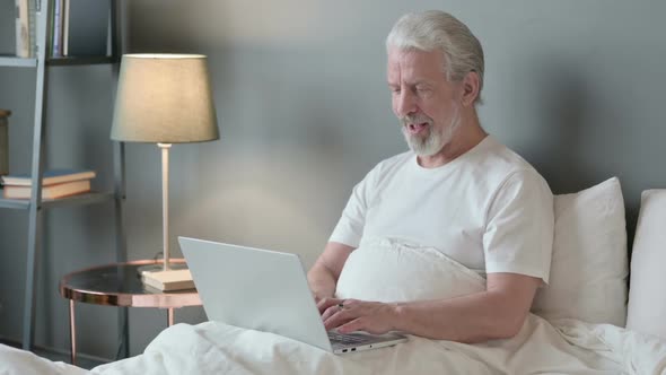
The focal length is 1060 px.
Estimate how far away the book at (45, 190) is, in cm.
306.1
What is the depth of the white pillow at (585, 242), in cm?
222.7
